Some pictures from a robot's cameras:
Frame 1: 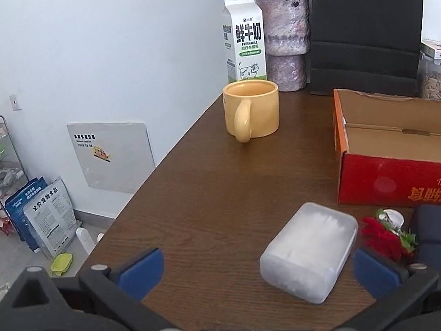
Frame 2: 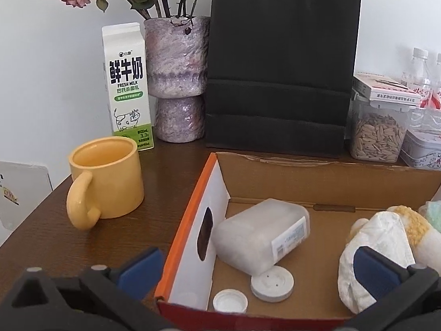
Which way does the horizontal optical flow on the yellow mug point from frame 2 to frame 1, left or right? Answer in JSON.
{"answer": "right"}
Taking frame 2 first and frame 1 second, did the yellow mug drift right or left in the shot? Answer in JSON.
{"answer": "right"}
